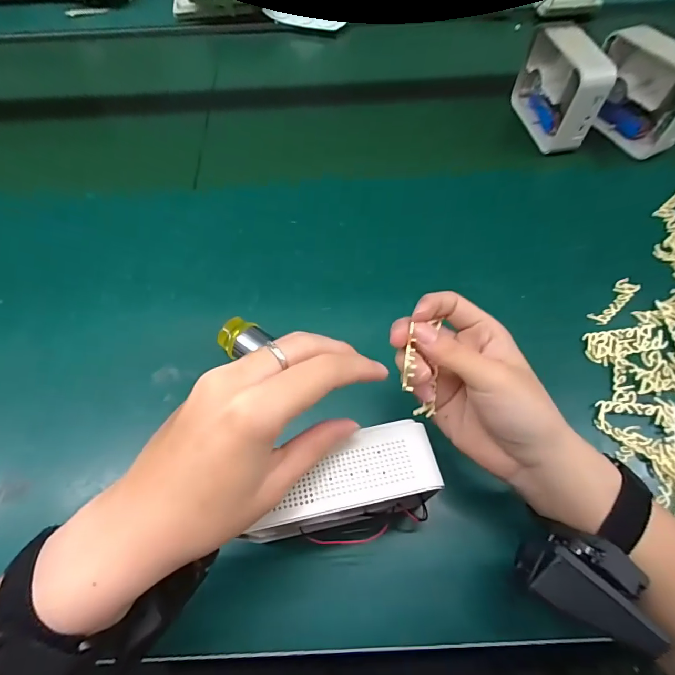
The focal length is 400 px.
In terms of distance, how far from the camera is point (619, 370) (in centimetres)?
34.5

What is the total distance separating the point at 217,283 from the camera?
0.412m

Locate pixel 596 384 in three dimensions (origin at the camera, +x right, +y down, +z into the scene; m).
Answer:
(0.222, 0.040, 0.344)

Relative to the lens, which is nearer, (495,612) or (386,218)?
(495,612)

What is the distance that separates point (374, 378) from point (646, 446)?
264 millimetres

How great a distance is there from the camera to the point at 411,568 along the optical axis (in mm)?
303

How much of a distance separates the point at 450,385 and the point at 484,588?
14.9cm

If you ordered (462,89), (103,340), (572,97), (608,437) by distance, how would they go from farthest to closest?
(462,89), (572,97), (103,340), (608,437)

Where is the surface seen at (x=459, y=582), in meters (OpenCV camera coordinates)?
(0.087, 0.176, 0.287)

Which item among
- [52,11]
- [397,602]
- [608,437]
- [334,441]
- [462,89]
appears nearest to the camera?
[334,441]

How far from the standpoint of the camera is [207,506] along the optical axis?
160 mm

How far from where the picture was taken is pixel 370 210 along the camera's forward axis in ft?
1.558

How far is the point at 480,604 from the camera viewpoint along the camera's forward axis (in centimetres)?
27.3

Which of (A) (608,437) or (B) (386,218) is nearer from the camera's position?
(A) (608,437)

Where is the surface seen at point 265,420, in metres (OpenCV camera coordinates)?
(-0.029, 0.033, 0.160)

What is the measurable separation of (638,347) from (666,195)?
0.707 feet

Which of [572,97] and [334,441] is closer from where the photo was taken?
[334,441]

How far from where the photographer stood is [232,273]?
41.9 centimetres

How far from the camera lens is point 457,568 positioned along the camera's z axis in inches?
11.54

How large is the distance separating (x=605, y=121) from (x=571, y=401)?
1.330 ft

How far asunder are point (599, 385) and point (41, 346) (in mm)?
508

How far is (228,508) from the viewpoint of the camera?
16.7 centimetres

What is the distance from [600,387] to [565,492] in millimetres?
161
